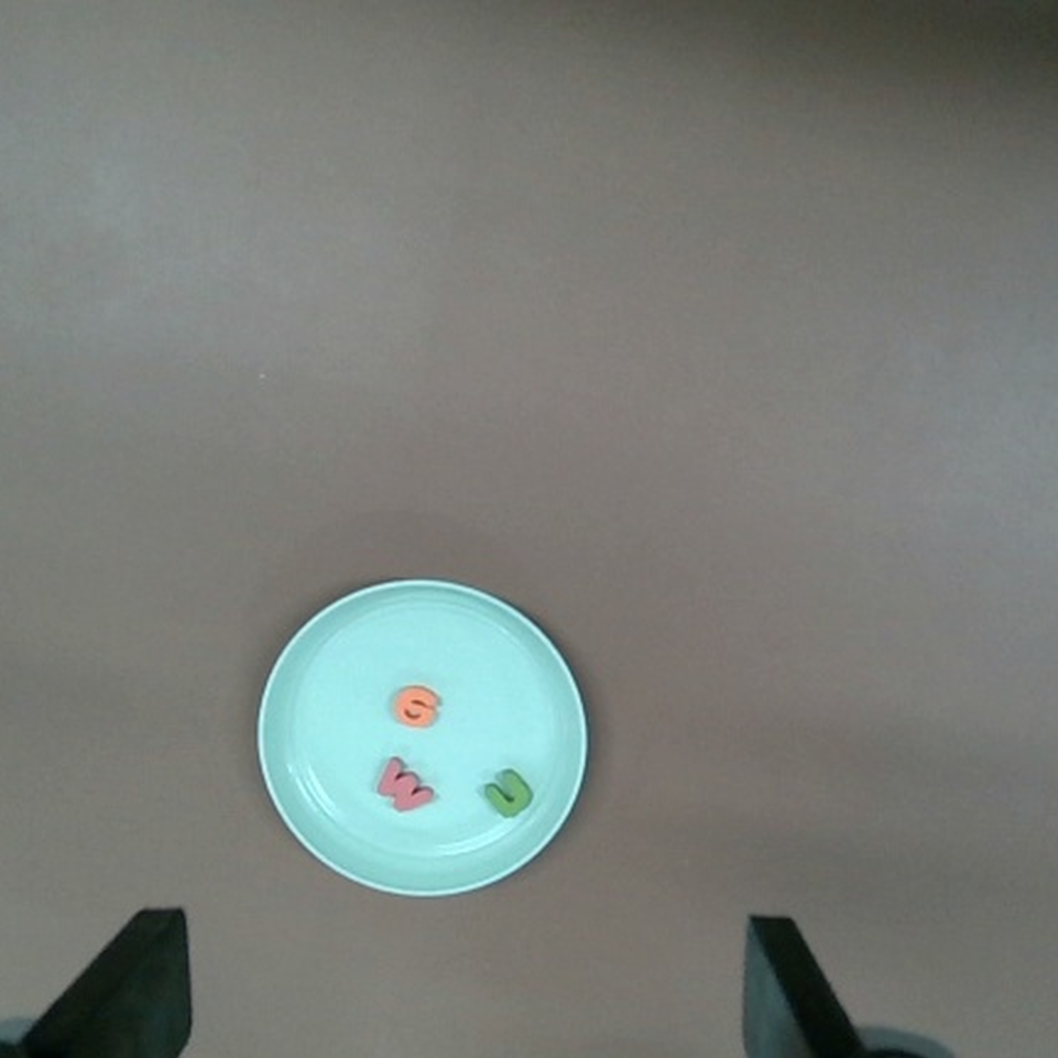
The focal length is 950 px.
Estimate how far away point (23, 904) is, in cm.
62.0
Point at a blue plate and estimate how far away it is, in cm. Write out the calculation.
Pixel: (446, 637)
Opposite edges: (260, 738), (586, 738)
Size in the image = 586 - 260 = 326 px
Physical size ≈ 19.8 cm
Distance = focal length * physical size / size in the image = 950 * 19.8 / 326 = 57.7 cm
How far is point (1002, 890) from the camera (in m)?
0.61
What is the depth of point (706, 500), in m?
0.57
